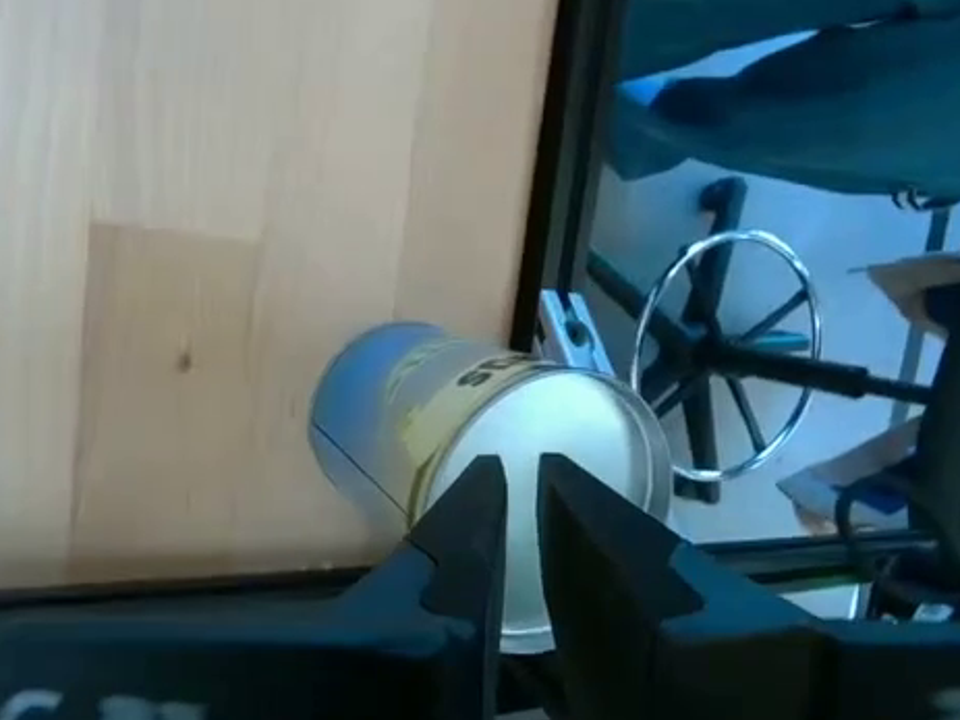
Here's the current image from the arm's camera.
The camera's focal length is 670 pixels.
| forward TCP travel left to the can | 5 cm |
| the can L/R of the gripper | Left |
